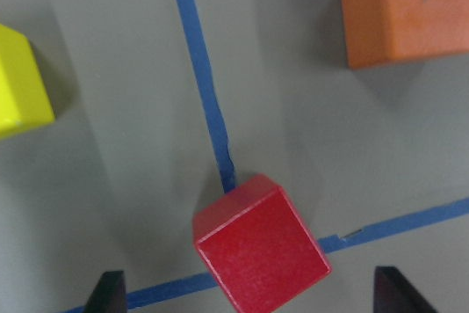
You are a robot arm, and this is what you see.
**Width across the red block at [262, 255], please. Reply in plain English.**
Measured across, the red block at [262, 255] comes to 0.053 metres.

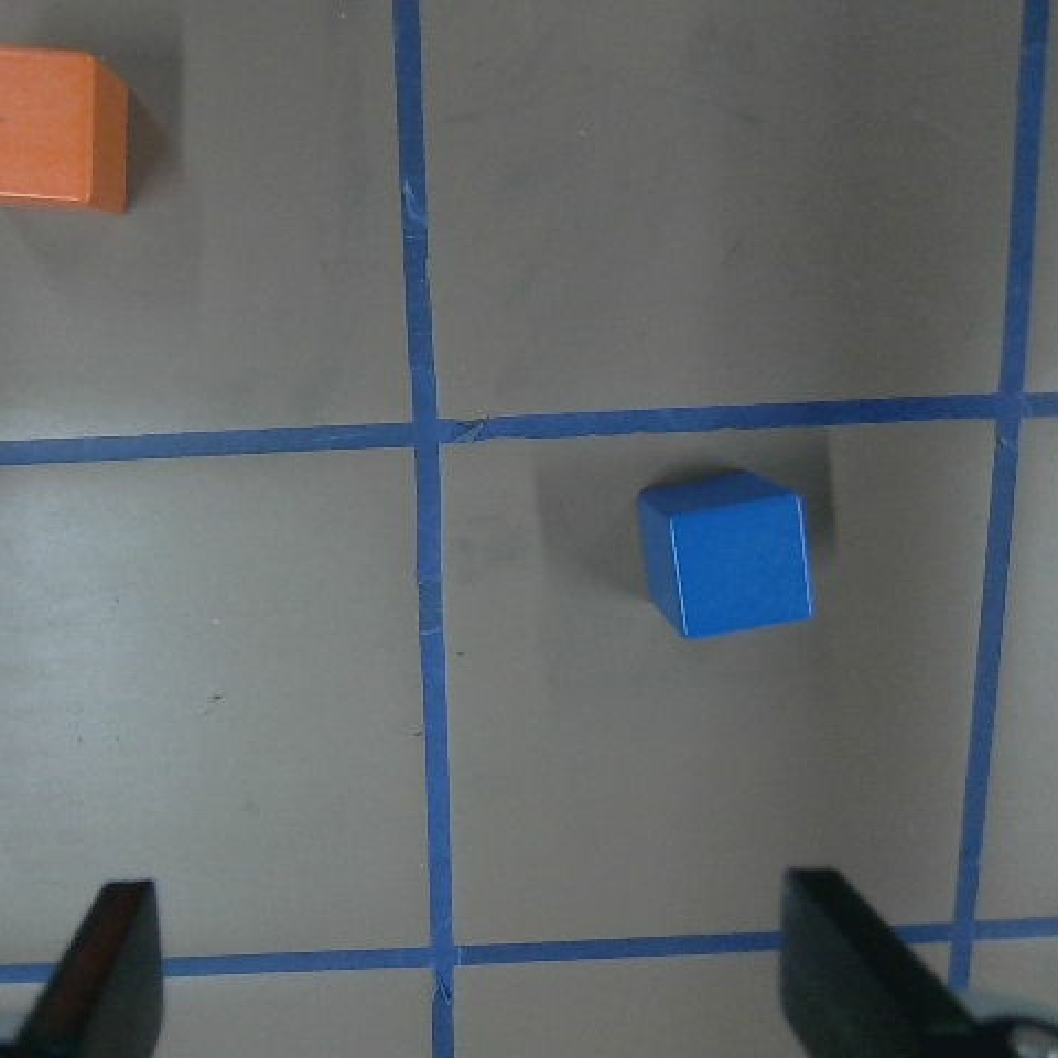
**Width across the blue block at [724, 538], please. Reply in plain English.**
Measured across, the blue block at [724, 538] comes to 0.061 metres.

